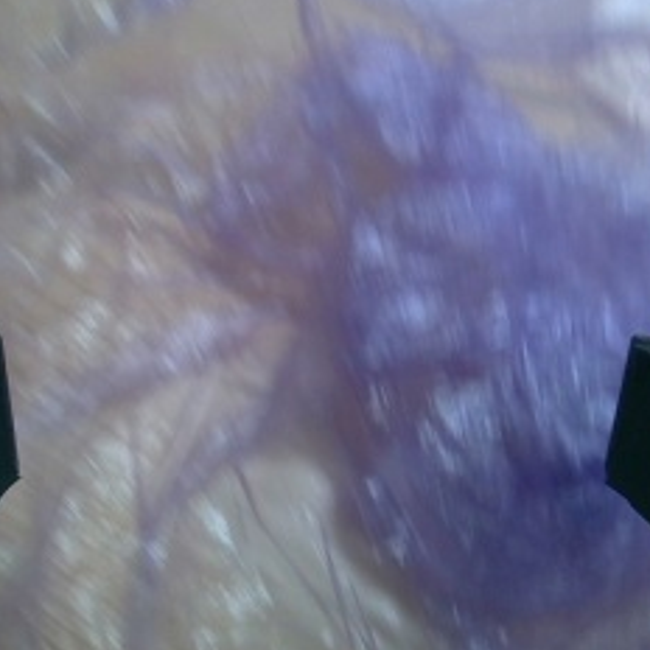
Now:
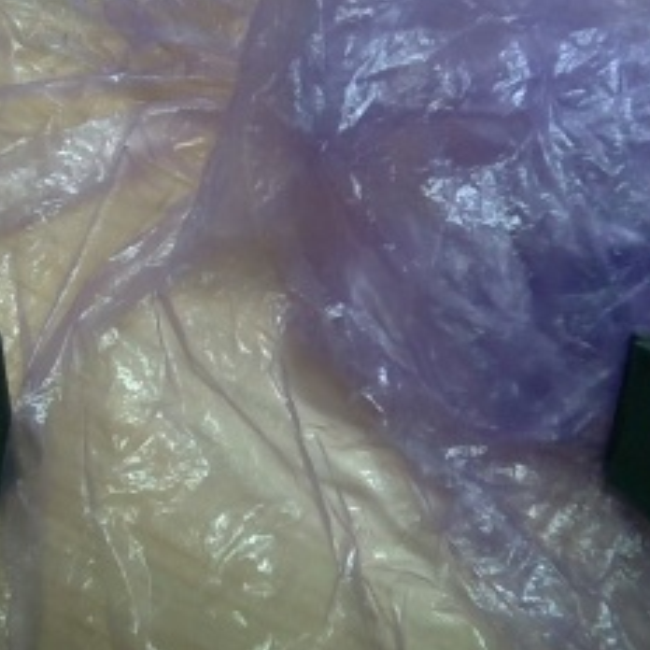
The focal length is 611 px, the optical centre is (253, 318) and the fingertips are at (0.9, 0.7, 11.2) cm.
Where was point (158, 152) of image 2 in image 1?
[243, 342]
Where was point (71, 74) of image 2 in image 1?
[177, 270]
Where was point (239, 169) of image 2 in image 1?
[303, 363]
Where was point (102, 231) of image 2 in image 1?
[197, 409]
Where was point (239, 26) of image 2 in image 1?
[308, 234]
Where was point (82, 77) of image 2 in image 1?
[185, 272]
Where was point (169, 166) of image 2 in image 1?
[251, 355]
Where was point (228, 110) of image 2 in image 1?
[297, 313]
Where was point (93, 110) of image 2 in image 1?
[193, 302]
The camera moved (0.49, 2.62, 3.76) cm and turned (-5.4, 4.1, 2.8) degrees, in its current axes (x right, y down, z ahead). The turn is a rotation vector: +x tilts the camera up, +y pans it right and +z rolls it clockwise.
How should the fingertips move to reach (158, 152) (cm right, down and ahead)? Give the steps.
In image 1: (243, 342)
Lens distortion: small
Without the rotation = (243, 342) rotated by (5.4, -4.1, -2.8) degrees = (199, 286)
Shift in y = 286 − 152 = 134 px
Pixels from centre = 286 − 318 = -32 px
Depth = (focal length × move down − pixels from centre × move ahead) ÷ shift = (611 × 2.62 − (-32) × 3.76) ÷ 134 = (1600.82 − (-120.32)) ÷ 134 = 1721.14 ÷ 134 = 12.8 cm
Right of the camera = (x − centre x) × depth ÷ focal length = (158 − 253) × 12.8 ÷ 611 = -2.0 cm
Down from the camera = (y − centre y) × depth ÷ focal length = (152 − 318) × 12.8 ÷ 611 = -3.5 cm
Offset = (right, down, depth) − fingertips = (-2.0, -3.5, 12.8) − (0.9, 0.7, 11.2) = (-2.9, -4.2, 1.6) cm
Between the fingers? no
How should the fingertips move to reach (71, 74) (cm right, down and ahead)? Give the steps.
In image 1: (177, 270)
Lens distortion: small
Without the rotation = (177, 270) rotated by (5.4, -4.1, -2.8) degrees = (127, 216)
Shift in y = 216 − 74 = 142 px
Pixels from centre = 216 − 318 = -102 px
Depth = (focal length × move down − pixels from centre × move ahead) ÷ shift = (611 × 2.62 − (-102) × 3.76) ÷ 142 = (1600.82 − (-383.52)) ÷ 142 = 1984.34 ÷ 142 = 14.0 cm
Right of the camera = (x − centre x) × depth ÷ focal length = (71 − 253) × 14.0 ÷ 611 = -4.2 cm
Down from the camera = (y − centre y) × depth ÷ focal length = (74 − 318) × 14.0 ÷ 611 = -5.6 cm
Offset = (right, down, depth) − fingertips = (-4.2, -5.6, 14.0) − (0.9, 0.7, 11.2) = (-5.1, -6.3, 2.8) cm
Between the fingers? no
